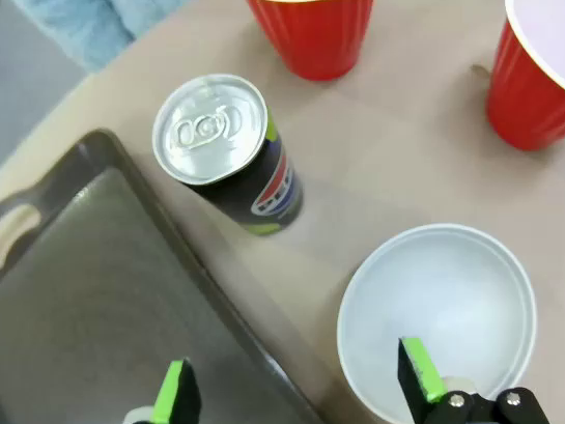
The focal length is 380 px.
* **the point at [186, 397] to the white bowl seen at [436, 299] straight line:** 0.176 metres
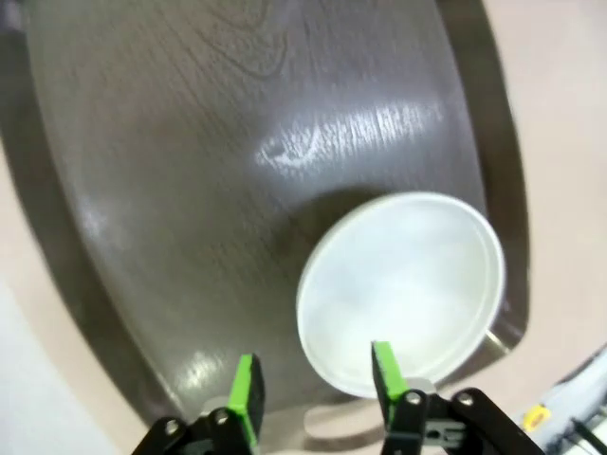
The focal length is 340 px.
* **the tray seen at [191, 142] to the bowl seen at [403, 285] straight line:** 0.145 metres
